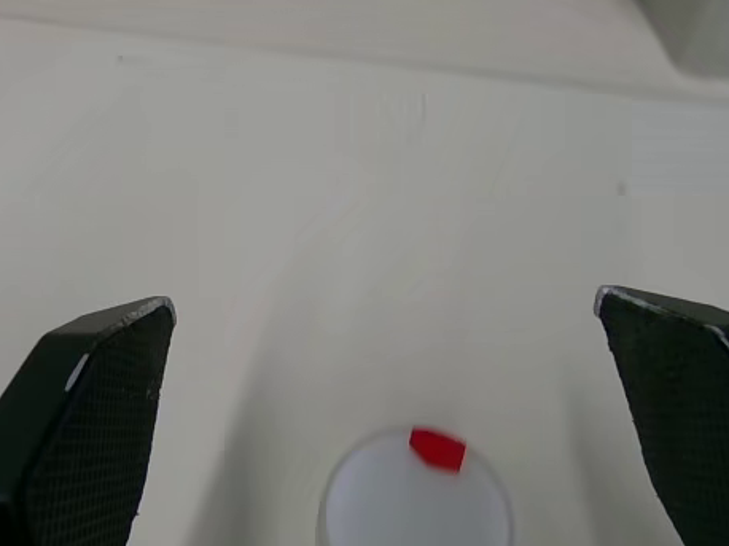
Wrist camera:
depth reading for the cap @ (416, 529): 12 cm
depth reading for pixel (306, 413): 15 cm
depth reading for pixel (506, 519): 12 cm
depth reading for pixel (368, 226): 19 cm
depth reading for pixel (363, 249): 18 cm
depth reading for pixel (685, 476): 8 cm
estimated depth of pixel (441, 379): 15 cm
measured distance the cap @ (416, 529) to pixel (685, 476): 5 cm
